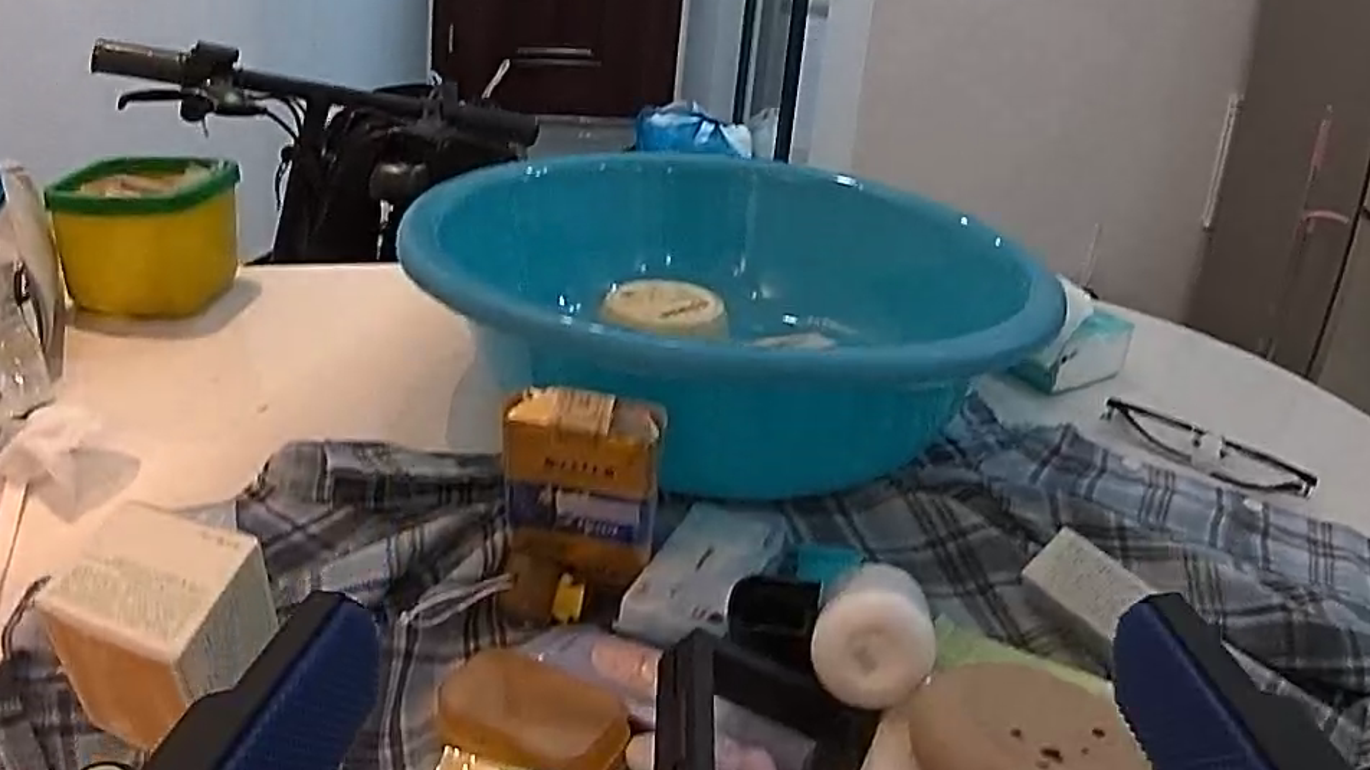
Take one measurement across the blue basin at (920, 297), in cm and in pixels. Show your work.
True size ≈ 23.5 cm
Opposite edges: (443, 302), (1021, 355)
Size in the image = √((1021 − 443)² + (355 − 302)²) = 580 px
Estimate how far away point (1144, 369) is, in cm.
60.7
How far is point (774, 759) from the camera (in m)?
0.25
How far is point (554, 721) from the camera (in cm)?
25.5
